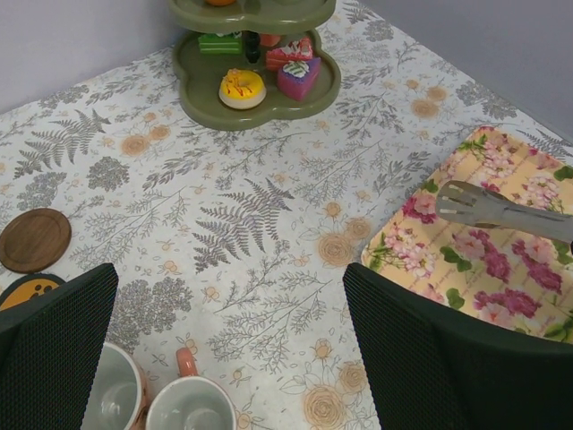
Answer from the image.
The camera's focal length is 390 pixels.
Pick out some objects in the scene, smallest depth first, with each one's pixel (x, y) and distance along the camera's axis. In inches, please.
1. white mug: [192, 401]; 13.5 in
2. white mug: [118, 399]; 14.6 in
3. yellow toy donut: [239, 89]; 21.9 in
4. purple toy cake slice: [295, 79]; 22.0 in
5. red toy cake slice: [302, 49]; 23.2 in
6. green tiered tray: [200, 75]; 24.2 in

